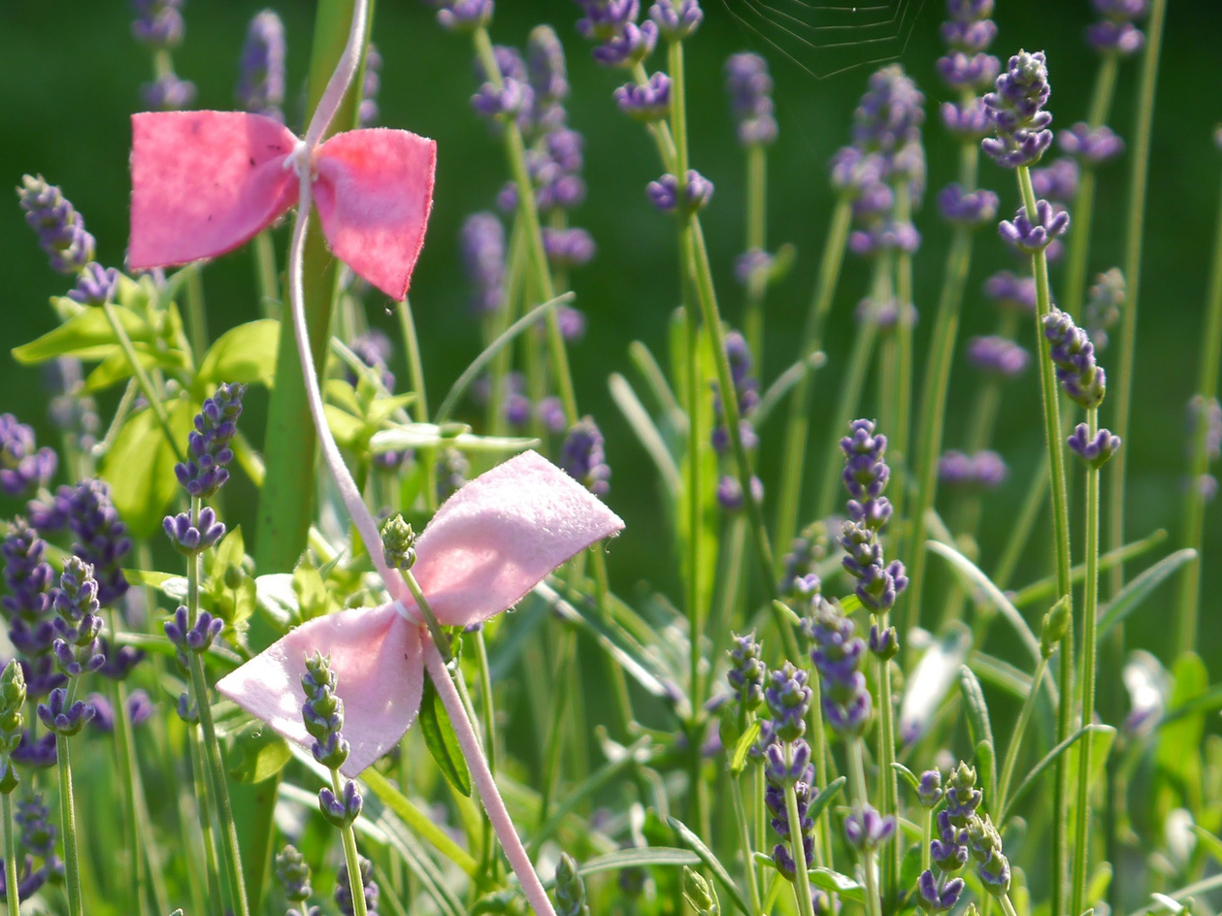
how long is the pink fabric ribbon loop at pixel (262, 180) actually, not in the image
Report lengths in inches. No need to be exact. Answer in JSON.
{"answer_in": 2}
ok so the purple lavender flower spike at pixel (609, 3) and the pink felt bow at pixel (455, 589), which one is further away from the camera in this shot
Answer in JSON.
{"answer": "purple lavender flower spike"}
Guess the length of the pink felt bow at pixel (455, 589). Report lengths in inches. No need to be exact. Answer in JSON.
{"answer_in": 3}
